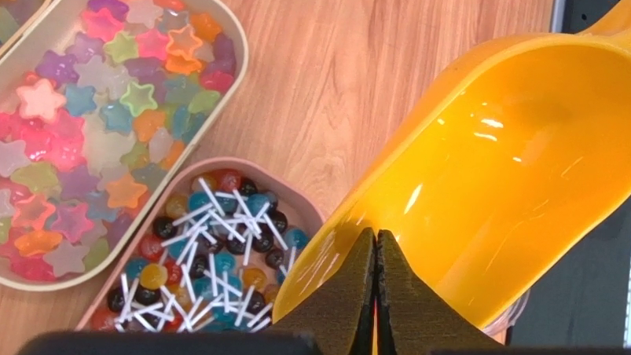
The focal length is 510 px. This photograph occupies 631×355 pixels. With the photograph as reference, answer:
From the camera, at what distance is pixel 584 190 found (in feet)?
0.433

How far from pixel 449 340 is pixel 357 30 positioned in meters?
0.344

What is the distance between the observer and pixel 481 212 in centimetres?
14.6

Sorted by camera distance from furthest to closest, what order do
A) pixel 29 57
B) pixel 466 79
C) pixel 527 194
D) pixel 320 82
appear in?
pixel 320 82 → pixel 29 57 → pixel 527 194 → pixel 466 79

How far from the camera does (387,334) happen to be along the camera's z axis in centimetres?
7.6

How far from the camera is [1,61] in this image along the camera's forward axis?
279 mm

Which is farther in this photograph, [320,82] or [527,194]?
[320,82]

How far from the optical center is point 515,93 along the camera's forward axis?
0.131 meters

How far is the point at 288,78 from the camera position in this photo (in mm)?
367

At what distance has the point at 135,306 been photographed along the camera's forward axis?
0.300 metres

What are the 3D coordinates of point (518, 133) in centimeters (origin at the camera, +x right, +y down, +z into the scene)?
(5.7, -1.2, 13.8)

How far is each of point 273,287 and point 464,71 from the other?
9.25 inches

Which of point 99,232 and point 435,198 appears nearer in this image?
point 435,198

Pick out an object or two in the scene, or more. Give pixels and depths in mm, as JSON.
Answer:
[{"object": "oval trays", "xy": [45, 283], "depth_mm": 285}]

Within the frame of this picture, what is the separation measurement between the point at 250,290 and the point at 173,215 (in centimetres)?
6.4

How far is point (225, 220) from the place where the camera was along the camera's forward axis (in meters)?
0.318

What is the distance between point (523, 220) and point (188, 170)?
8.48 inches

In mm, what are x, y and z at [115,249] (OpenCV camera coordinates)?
(-104, 38, 282)
